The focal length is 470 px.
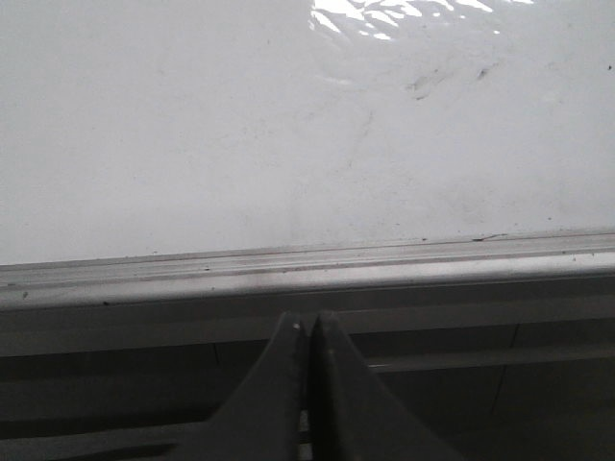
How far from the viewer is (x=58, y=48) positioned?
0.649 ft

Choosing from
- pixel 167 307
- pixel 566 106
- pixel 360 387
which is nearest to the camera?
pixel 360 387

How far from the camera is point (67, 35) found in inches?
7.82

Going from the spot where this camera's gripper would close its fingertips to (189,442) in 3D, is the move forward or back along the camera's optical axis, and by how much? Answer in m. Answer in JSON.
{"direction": "back", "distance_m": 0.053}

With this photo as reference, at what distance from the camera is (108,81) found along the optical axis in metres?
0.20

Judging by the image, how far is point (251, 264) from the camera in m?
0.19

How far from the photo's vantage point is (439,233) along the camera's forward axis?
7.78 inches

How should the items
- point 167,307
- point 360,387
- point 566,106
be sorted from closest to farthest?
point 360,387 → point 167,307 → point 566,106

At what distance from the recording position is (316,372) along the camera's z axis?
9.5cm

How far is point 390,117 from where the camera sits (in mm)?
202

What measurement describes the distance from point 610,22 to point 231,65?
167 millimetres

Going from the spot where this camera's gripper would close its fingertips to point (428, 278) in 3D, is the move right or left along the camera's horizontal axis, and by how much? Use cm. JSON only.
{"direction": "right", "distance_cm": 4.8}

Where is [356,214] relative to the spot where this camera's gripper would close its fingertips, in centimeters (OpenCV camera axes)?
(2.1, -3.2, 8.1)

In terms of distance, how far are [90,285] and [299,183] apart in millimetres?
90

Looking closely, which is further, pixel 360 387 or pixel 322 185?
pixel 322 185

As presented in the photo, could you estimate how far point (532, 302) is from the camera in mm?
197

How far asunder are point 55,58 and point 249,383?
177 mm

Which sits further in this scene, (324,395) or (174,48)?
(174,48)

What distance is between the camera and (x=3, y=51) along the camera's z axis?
0.20 meters

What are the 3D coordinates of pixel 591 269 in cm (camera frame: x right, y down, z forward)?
(11.4, 2.3, 19.2)

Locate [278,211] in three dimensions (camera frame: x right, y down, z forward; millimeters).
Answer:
(-12, 0, 195)

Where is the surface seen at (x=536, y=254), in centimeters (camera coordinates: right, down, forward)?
(9.5, 1.8, 19.8)

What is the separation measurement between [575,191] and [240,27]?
0.517 feet

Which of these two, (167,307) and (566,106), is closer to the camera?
(167,307)

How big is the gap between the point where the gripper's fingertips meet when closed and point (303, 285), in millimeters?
72

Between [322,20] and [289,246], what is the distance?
3.85 inches
